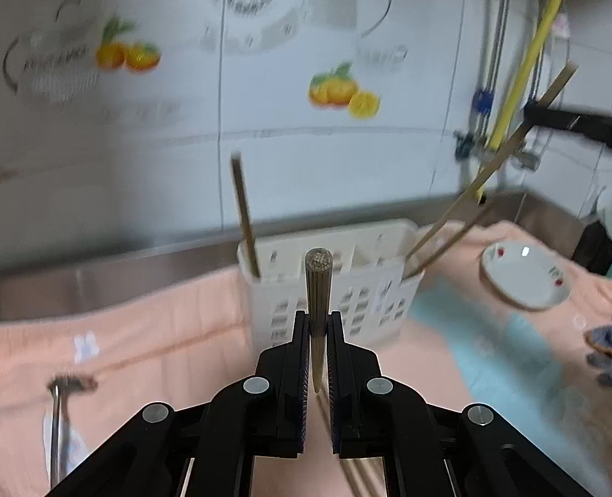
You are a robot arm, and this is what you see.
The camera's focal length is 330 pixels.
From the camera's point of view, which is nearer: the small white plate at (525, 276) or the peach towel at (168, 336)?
the peach towel
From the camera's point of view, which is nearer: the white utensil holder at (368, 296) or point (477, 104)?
the white utensil holder at (368, 296)
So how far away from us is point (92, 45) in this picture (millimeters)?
210 mm
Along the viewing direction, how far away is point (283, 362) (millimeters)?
90 mm
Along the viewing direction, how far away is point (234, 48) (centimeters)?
27.4 cm
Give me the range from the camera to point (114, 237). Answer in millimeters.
326 mm
